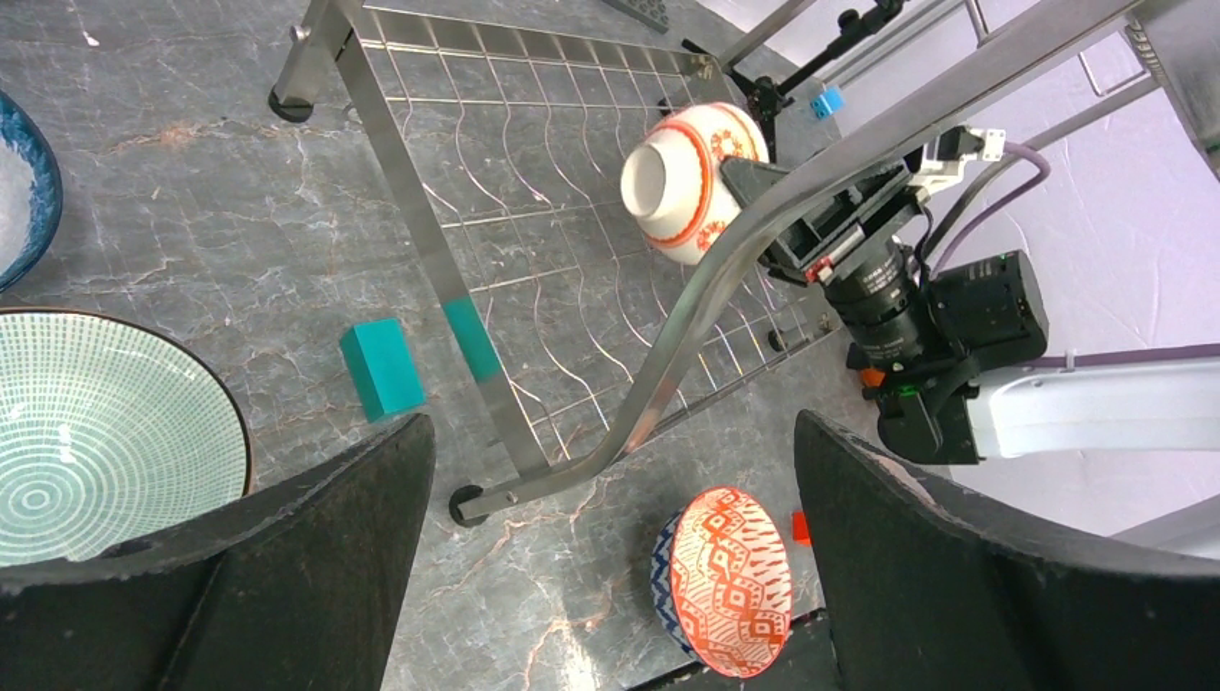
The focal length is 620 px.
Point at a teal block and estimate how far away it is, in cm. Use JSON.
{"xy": [374, 349], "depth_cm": 33.0}
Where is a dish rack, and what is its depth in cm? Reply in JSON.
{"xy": [505, 111], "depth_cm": 48.6}
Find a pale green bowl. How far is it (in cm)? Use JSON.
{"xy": [124, 439], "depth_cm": 23.9}
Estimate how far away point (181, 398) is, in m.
0.23
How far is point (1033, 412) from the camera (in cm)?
41.1
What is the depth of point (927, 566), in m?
0.08
